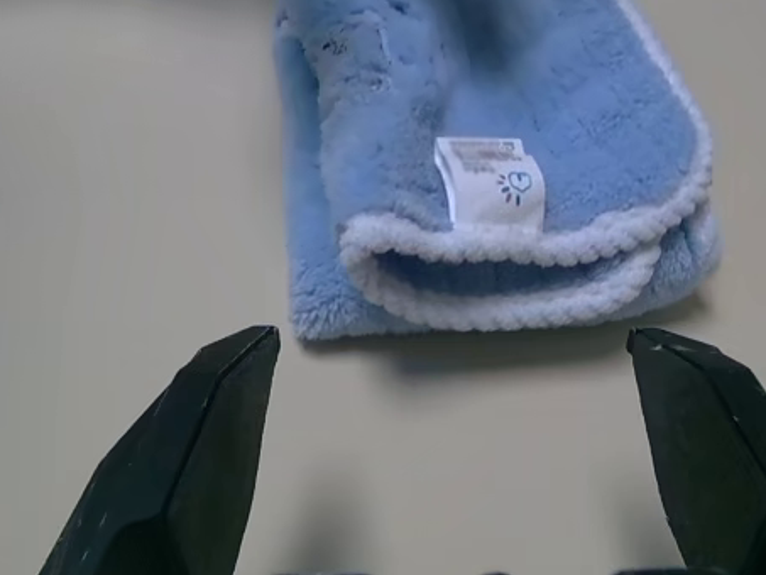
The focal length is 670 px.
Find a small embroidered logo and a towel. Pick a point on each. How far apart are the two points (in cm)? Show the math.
Small embroidered logo: pixel (516, 183), depth ≈ 17.6 cm
Towel: pixel (577, 191), depth ≈ 18.4 cm
Gap in the image plane ≈ 1.8 cm
Depth gap = 18.4 − 17.6 = 0.8 cm
Total distance = √(gap in the image plane² + depth gap²) = √(1.8² + 0.8²) = 2.0 cm
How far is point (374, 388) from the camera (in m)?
0.179
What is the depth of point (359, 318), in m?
0.179
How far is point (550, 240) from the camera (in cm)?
17.1
